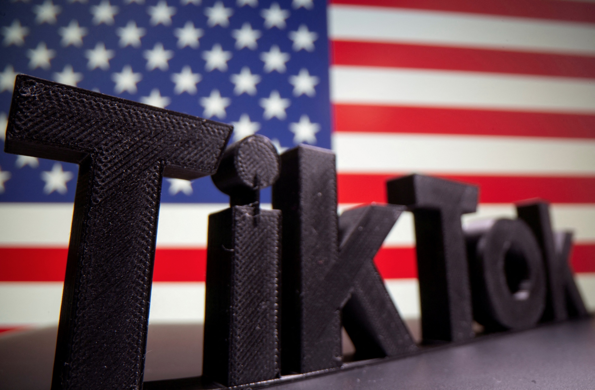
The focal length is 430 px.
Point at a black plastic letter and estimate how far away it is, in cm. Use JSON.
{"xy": [244, 271], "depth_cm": 5.0}
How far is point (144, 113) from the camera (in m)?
0.048
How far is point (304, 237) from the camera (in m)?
0.056
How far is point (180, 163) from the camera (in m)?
0.049
